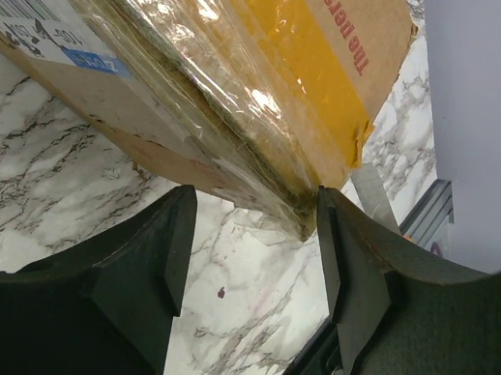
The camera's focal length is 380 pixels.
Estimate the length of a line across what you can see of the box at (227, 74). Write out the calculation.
Real span ≈ 18.3 cm
Endpoints: (30, 74), (397, 74)
Apparent span = 397 - 30 = 367 px
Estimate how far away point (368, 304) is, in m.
0.07
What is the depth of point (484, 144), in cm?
60.7
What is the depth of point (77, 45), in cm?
11.7
